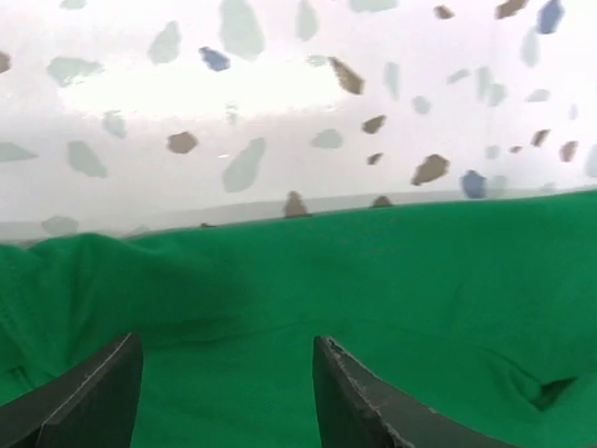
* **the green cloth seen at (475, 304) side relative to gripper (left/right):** right
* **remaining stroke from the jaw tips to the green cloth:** 0.055 meters
